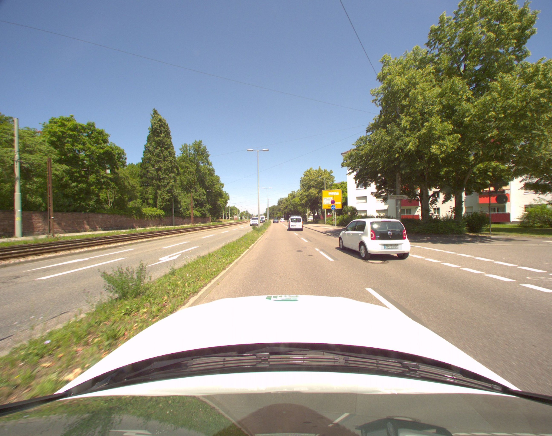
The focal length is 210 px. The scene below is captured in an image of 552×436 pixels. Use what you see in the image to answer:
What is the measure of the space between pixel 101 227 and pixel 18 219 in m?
9.08

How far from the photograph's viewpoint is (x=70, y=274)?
5.94 meters

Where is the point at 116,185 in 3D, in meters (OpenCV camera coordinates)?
(-22.07, -4.18, 27.85)

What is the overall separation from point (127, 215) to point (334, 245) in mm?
33356

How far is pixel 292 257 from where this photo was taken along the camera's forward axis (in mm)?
7739

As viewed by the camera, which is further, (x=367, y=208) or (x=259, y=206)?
(x=367, y=208)

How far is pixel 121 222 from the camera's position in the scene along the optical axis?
30612 mm

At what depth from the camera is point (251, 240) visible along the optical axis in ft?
40.9

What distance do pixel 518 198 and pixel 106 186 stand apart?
58.0 meters

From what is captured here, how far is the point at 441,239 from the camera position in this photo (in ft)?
43.6

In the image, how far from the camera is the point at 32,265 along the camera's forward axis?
7.50 m

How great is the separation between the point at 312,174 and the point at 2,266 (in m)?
42.4

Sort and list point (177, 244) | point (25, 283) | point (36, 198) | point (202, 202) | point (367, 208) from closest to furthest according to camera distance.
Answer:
point (25, 283)
point (177, 244)
point (36, 198)
point (367, 208)
point (202, 202)

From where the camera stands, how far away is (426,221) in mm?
15548

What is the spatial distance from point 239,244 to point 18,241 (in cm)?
1703

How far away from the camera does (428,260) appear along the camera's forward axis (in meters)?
6.99

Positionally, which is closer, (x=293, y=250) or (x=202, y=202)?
(x=293, y=250)

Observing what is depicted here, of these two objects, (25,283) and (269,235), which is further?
(269,235)

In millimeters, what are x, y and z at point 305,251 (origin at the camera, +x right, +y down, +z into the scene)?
(1148, 1527, 9316)

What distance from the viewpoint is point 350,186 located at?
41.2 metres

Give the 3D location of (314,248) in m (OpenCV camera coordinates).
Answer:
(1.69, 1.52, 9.98)

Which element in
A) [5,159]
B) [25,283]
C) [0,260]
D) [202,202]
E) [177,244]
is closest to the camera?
[25,283]

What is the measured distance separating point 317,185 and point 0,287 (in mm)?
54326
